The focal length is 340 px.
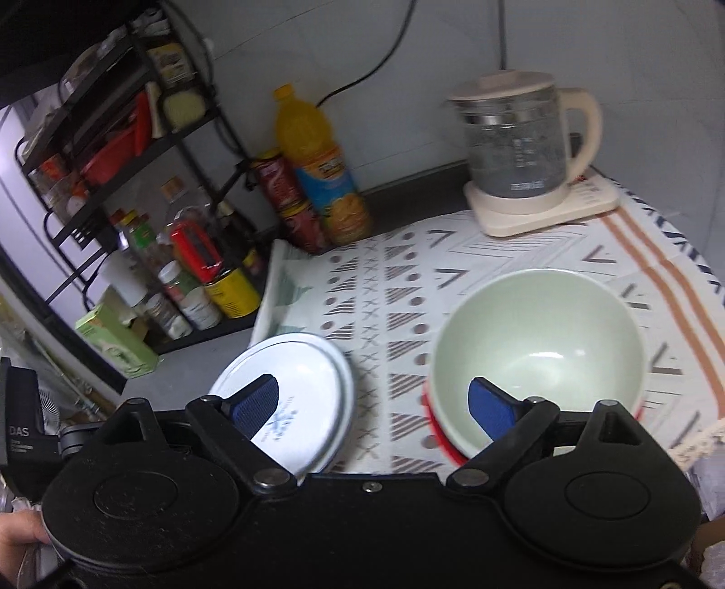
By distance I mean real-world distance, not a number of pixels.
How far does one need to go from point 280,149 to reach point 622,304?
49.6cm

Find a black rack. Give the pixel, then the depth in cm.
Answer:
(140,163), 33.8 cm

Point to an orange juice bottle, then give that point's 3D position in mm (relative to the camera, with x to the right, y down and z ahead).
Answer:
(321,167), at (-73, -191, 460)

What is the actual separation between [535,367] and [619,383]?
3.22 inches

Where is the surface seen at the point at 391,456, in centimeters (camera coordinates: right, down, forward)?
(1.7, 14.4, 28.6)

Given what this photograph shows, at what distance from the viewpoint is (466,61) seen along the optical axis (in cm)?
42.4

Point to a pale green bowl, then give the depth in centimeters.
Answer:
[539, 354], 25.7 centimeters

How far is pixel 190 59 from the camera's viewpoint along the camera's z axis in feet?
1.229

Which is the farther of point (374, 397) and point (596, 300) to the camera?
point (374, 397)

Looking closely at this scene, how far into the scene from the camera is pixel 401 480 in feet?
0.188

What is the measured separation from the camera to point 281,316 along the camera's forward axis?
0.479 meters

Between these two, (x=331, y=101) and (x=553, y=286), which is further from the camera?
(x=331, y=101)

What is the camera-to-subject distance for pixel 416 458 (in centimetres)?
27.6

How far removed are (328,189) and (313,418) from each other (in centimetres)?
33.0

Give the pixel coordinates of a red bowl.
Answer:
(442, 442)

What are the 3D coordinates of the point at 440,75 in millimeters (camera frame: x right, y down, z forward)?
(109, -355, 443)

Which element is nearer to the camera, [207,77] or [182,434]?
[182,434]

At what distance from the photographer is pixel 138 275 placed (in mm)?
508

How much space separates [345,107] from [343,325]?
13.63 inches

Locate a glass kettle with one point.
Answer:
(520, 149)

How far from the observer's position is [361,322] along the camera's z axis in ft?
1.381

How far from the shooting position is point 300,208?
0.531m
